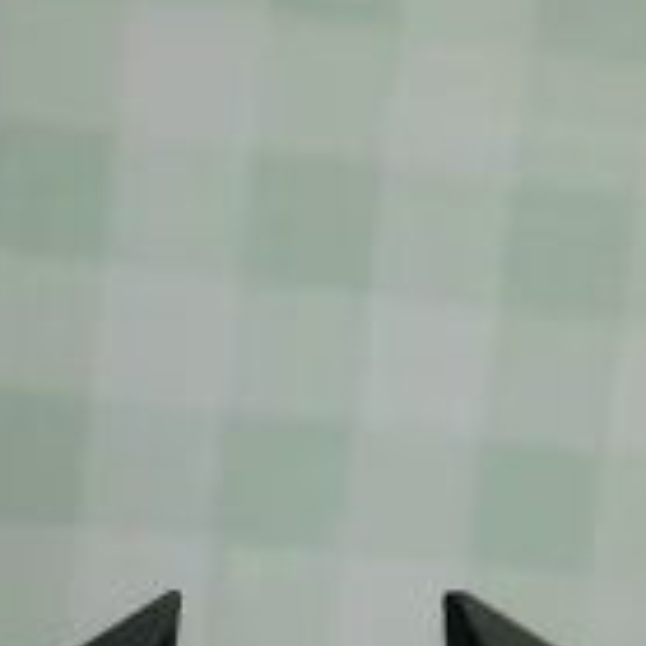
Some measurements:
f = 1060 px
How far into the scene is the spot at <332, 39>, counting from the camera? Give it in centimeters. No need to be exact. 34 cm
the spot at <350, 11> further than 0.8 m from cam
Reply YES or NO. NO
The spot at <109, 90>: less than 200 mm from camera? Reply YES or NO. NO
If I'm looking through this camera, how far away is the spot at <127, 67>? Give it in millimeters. 333 mm
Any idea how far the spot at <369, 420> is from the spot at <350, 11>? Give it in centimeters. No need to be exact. 13 cm
